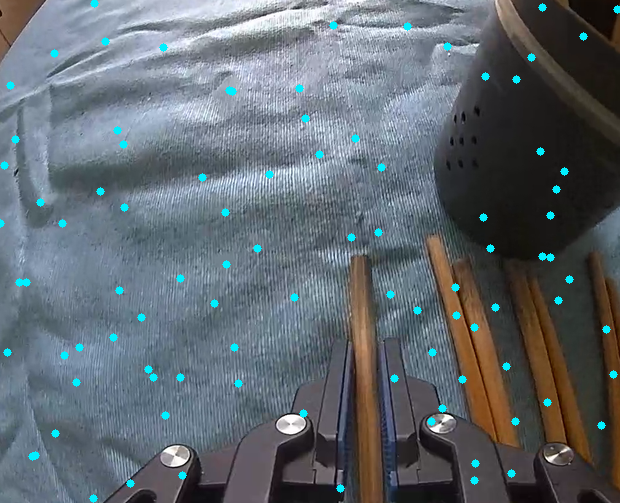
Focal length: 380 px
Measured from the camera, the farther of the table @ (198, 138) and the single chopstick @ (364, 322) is the table.
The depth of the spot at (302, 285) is 0.14 m.
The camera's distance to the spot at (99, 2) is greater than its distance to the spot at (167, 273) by 0.10 m.
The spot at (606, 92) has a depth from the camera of 0.06 m.
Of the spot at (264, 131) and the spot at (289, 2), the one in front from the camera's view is the spot at (264, 131).
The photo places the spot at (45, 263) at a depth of 0.15 m.
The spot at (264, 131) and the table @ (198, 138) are 0.03 m apart.
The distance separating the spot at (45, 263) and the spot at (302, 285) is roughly 0.13 m.
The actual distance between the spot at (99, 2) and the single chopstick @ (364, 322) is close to 0.35 m.
